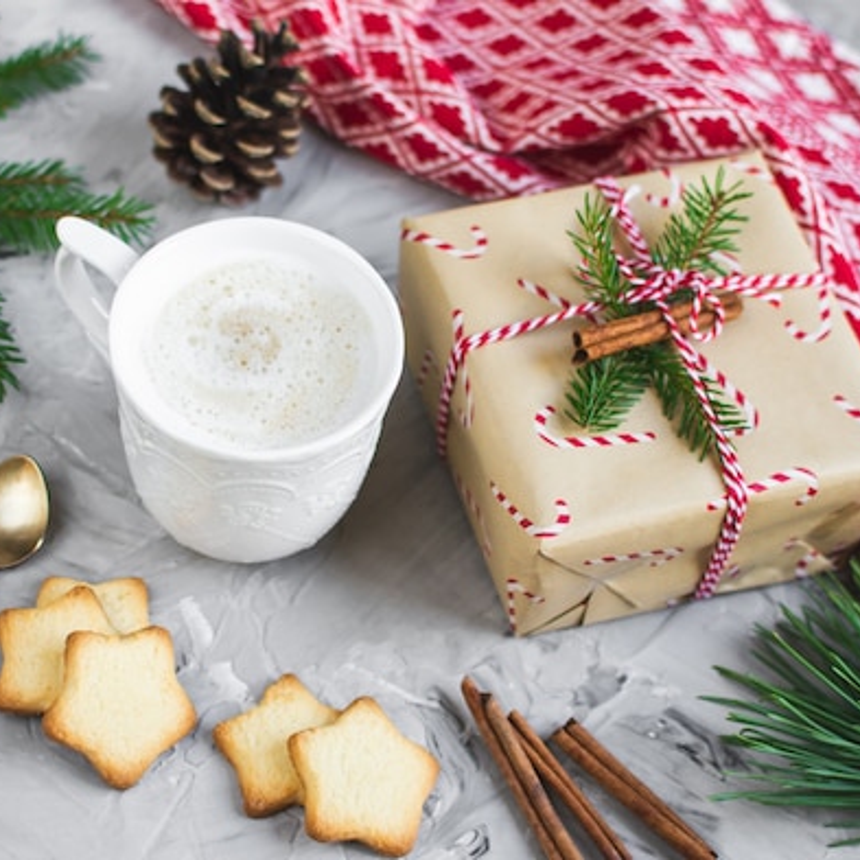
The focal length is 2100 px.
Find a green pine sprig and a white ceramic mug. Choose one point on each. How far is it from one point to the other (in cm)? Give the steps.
Green pine sprig: at (655, 359), depth ≈ 62.5 cm
White ceramic mug: at (178, 436), depth ≈ 57.7 cm
Offset across the image ≈ 14.1 cm
Depth offset = 62.5 - 57.7 = 4.8 cm
Straight-line distance = sqrt(offset across the image^2 + depth offset^2) = sqrt(14.1^2 + 4.8^2) = 14.9 cm
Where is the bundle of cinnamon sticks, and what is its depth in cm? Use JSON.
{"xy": [556, 780], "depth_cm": 61.8}
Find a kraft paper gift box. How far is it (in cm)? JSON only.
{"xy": [640, 469], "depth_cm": 61.1}
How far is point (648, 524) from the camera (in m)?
0.60
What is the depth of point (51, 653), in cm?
62.3
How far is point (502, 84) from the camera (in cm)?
72.9
